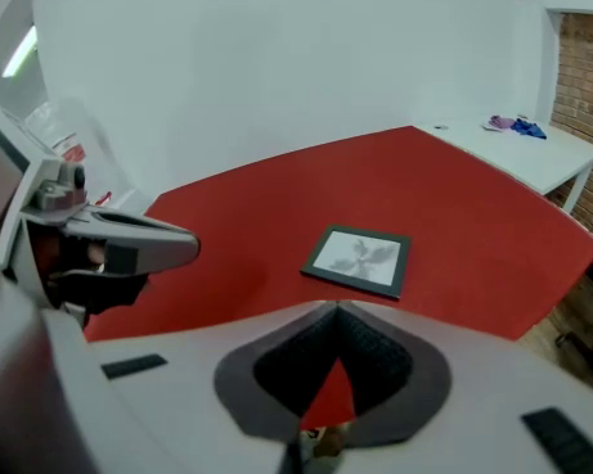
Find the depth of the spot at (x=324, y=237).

35 centimeters

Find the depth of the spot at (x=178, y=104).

60 centimeters

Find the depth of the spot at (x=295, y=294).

30 centimeters

